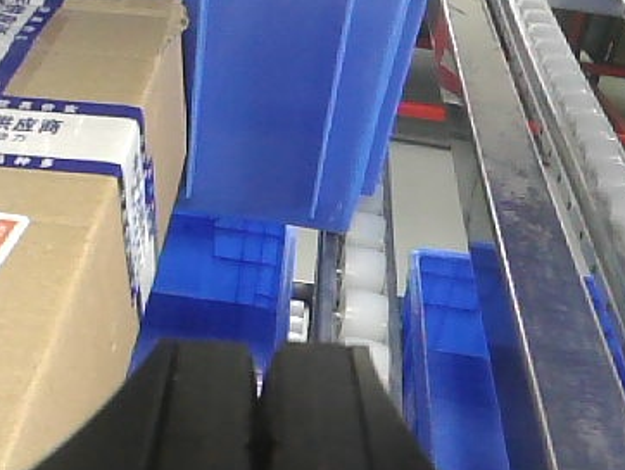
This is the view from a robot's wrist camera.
Prompt: Determine the additional camera distance of the spot at pixel (163, 308) over the spot at pixel (6, 140). Roughly is fine.
Response: 75cm.

Prompt: What is the true 3D distance from the spot at pixel (530, 230) to the spot at pixel (107, 348)? Roughly is fine.
Response: 24cm.

Prompt: Depth to the spot at pixel (107, 348), please. Roughly is fine.
Response: 29cm.

